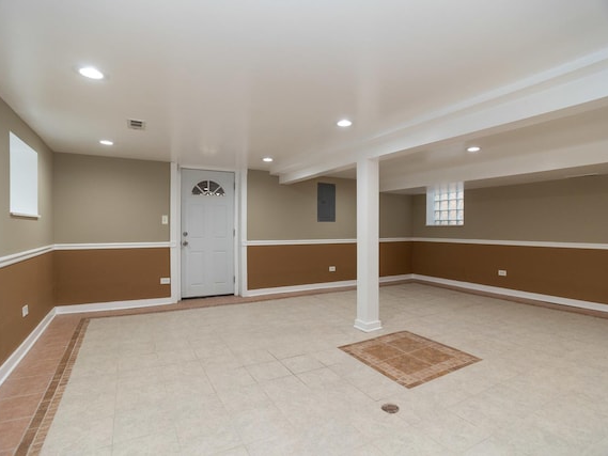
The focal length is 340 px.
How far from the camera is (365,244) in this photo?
3.99 m

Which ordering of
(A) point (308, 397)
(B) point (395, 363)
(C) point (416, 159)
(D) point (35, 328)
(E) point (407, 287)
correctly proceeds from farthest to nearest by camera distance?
(E) point (407, 287) → (C) point (416, 159) → (D) point (35, 328) → (B) point (395, 363) → (A) point (308, 397)

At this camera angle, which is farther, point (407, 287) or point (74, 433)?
point (407, 287)

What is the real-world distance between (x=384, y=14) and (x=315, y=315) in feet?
12.4

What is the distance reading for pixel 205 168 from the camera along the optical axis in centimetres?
569

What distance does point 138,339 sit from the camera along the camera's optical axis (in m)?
3.74

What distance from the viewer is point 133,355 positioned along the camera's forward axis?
329 cm

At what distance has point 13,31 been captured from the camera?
1825mm

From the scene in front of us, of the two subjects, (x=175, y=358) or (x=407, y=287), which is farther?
(x=407, y=287)

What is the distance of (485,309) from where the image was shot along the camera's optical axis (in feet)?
16.4

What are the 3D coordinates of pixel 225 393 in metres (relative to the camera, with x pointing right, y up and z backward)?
(-0.58, -1.23, -2.52)

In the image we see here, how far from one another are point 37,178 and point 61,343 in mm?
1875

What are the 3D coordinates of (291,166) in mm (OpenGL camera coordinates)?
(-198, 979, -5318)

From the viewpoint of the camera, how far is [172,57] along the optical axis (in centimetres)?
209

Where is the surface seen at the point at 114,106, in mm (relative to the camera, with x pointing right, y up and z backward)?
(-1636, 1056, -2952)

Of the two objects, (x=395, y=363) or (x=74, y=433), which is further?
(x=395, y=363)

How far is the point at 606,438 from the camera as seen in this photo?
6.40 ft

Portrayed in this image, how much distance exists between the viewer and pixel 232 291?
19.7 feet

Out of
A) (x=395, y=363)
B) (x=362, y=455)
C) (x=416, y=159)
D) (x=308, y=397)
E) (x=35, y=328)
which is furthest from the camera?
(x=416, y=159)

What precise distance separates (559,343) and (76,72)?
16.3ft

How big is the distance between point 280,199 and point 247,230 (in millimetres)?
860

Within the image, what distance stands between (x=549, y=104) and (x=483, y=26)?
0.97m

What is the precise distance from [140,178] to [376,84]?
4.11 m
